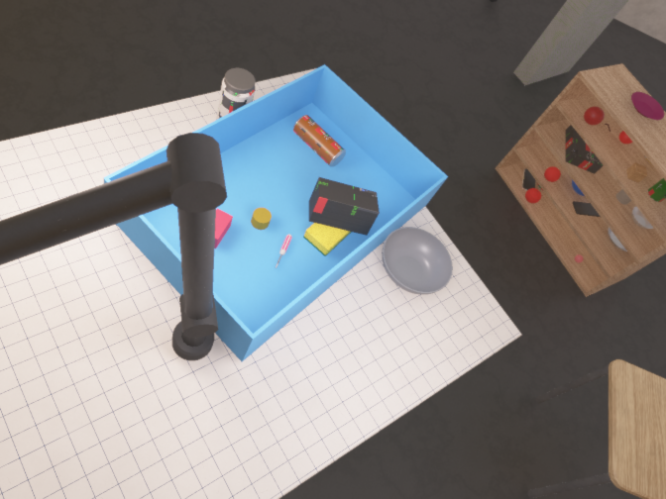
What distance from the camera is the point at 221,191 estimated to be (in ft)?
1.795

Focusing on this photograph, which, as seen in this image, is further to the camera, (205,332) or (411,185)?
(411,185)

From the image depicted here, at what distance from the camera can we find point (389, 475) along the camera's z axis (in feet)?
6.321

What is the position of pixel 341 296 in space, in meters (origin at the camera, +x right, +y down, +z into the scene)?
(0.017, 0.098, 1.130)

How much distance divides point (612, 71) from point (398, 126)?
3.295 ft

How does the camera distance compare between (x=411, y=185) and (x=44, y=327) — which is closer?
(x=44, y=327)

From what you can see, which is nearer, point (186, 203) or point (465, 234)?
point (186, 203)

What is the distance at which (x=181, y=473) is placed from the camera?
2.875 ft

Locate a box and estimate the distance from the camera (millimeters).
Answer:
(343, 206), 1114 millimeters

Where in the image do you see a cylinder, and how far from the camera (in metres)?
(261, 218), 1.131 metres

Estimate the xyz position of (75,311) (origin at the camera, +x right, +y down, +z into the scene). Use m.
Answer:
(-0.456, 0.110, 0.955)

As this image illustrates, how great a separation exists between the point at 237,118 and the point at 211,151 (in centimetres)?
63.9

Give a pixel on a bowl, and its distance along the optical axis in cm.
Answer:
(416, 260), 123.0 cm

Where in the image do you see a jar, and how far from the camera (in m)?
(236, 91), 1.141 m

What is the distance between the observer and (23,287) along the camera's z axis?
0.949 meters

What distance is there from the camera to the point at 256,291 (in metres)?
1.075

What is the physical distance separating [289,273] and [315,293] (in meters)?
0.097

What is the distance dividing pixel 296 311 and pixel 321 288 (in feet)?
0.217

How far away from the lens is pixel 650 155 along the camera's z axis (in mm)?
2194

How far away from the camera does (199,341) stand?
93.3 centimetres

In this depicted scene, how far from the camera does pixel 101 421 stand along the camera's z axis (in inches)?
34.64
